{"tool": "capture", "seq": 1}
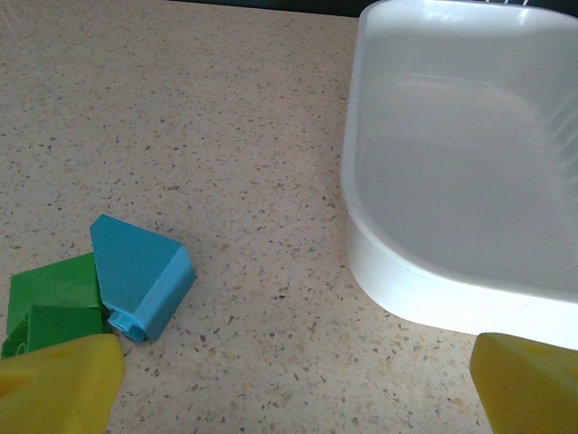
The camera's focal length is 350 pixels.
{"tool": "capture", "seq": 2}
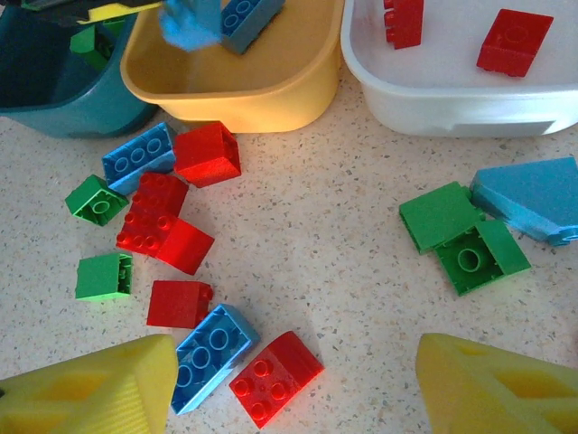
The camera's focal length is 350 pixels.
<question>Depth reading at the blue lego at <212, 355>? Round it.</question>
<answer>Approx. 9 inches</answer>
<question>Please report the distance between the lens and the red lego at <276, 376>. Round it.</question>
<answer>Approx. 8 inches</answer>
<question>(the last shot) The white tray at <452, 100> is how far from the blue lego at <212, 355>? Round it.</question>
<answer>Approx. 8 inches</answer>
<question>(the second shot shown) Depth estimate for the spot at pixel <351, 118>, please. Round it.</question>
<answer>Approx. 11 inches</answer>
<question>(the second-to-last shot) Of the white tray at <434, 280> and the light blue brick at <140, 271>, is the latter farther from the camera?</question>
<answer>Yes</answer>
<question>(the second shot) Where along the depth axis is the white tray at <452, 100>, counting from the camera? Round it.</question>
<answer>Approx. 7 inches</answer>
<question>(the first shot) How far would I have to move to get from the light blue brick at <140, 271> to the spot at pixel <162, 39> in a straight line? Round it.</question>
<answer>Approx. 11 inches</answer>
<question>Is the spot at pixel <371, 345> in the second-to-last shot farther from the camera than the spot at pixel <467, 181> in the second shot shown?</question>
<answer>No</answer>
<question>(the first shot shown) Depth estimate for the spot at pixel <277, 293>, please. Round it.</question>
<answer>Approx. 7 inches</answer>
